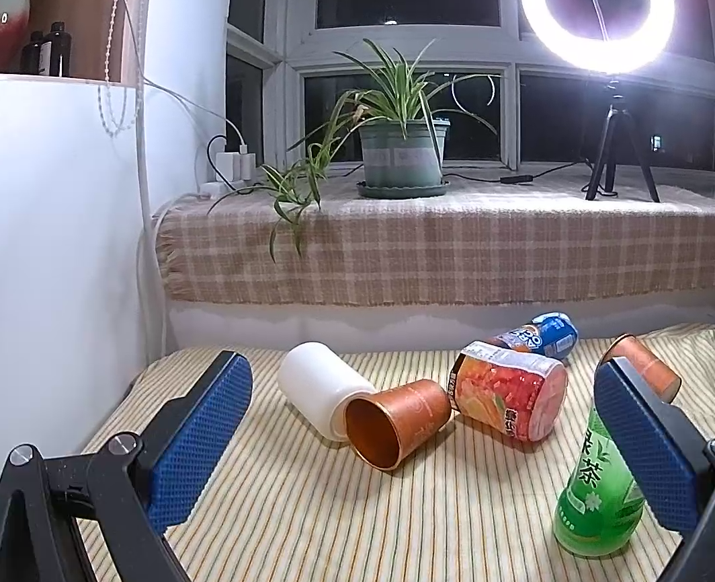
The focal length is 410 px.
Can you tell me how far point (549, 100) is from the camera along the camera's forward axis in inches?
42.82

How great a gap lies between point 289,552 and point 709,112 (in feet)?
5.68

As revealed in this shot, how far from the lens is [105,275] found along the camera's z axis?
483 mm

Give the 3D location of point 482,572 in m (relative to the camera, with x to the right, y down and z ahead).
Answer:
(0.077, 0.201, 0.232)

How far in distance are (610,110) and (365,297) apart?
473 millimetres

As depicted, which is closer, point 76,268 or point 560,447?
point 560,447

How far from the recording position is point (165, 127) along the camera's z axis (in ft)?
1.91

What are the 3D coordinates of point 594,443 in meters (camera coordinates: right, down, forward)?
(0.139, 0.097, 0.210)

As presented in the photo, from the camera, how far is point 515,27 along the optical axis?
39.27 inches

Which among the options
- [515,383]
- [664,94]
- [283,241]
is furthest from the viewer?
[664,94]

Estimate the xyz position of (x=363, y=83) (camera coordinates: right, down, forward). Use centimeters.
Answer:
(0.3, -62.9, 115.8)

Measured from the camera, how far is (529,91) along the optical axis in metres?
1.08

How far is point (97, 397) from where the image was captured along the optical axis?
451mm

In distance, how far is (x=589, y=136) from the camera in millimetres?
1115

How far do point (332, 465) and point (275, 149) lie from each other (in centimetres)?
103.6

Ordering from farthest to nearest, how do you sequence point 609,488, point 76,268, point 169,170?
1. point 169,170
2. point 76,268
3. point 609,488

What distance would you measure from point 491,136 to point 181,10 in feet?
3.17

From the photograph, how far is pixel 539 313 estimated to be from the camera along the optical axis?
0.53 m

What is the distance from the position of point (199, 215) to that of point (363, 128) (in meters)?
0.28

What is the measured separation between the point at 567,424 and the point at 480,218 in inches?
10.78

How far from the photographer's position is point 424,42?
3.465 feet

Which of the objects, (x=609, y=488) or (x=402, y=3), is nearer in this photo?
(x=609, y=488)

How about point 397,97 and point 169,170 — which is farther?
point 169,170
